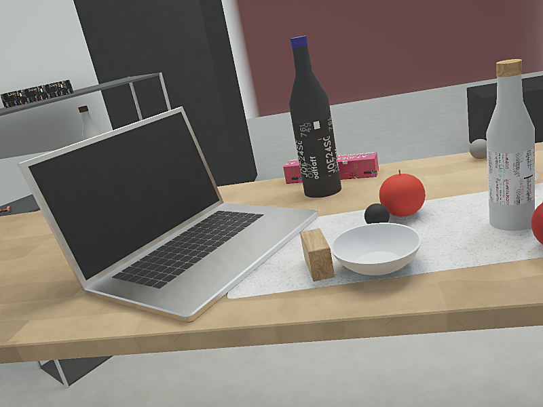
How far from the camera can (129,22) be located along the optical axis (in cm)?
258.6

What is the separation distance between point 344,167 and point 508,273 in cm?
47.6

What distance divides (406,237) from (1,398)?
1.507m

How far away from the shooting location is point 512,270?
0.603 metres

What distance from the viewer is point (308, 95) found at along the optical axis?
35.29 inches

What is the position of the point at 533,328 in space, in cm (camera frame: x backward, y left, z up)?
(-141.9, -75.8, -36.3)

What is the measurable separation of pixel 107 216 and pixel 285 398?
80.8 cm

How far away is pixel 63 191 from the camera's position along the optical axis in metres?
0.752

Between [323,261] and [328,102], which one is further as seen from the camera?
[328,102]

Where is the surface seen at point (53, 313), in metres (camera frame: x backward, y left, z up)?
(-0.720, 0.320, -0.162)

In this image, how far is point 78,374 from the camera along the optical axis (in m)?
1.609

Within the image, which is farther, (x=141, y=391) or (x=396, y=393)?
(x=141, y=391)

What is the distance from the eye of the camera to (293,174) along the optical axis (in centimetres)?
106.5

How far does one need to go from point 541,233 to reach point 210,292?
1.413 feet

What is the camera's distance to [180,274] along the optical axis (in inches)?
28.94

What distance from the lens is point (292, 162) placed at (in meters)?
1.083

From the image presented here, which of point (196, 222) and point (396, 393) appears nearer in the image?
point (196, 222)
